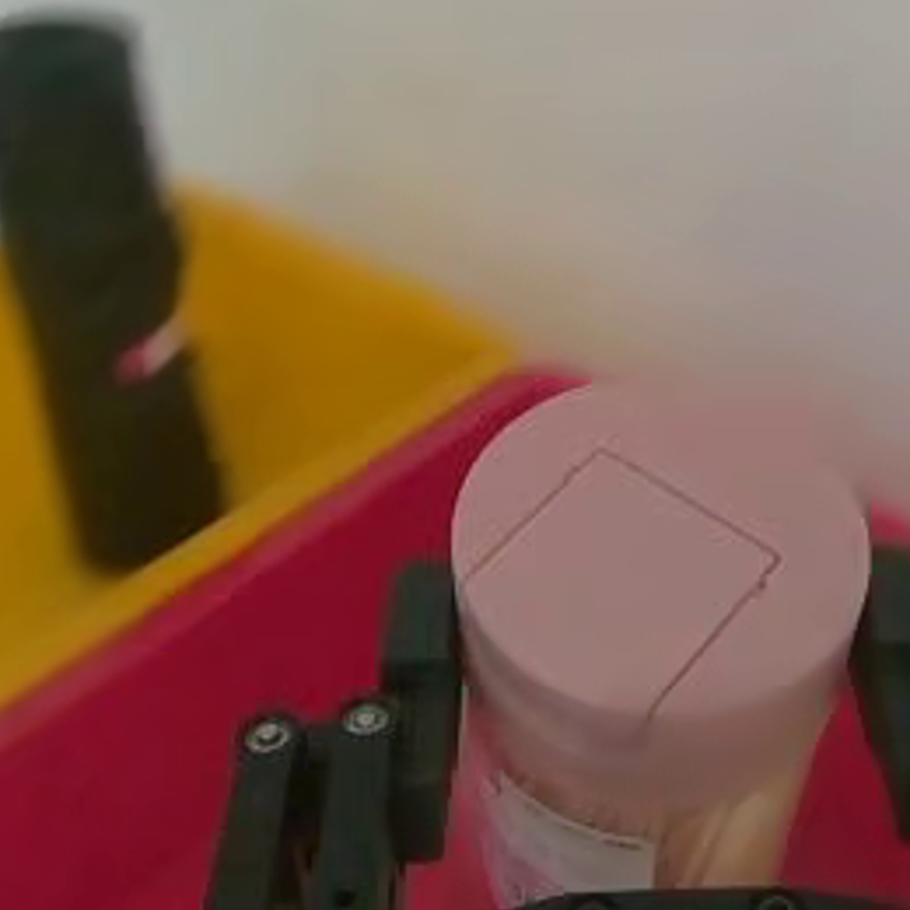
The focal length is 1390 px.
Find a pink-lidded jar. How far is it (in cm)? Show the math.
Location: (656, 558)
Edges: (467, 649), (852, 633)
Size in the image = √((852 − 467)² + (649 − 633)²) = 385 px
Real size ≈ 4.3 cm
Depth = focal length × real size / size in the image = 1390 × 4.3 / 385 = 15.5 cm
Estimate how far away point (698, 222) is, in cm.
42.8
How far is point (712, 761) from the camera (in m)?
0.152
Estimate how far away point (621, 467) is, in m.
0.167
